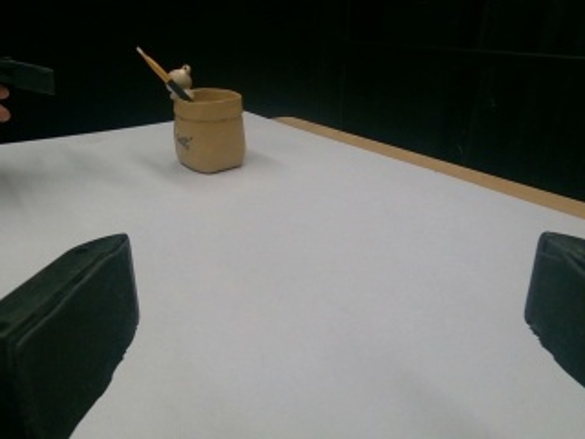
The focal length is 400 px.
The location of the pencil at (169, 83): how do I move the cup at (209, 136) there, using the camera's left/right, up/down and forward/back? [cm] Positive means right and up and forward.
[-4.1, 5.4, -0.4]
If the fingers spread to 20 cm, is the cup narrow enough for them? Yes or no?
yes
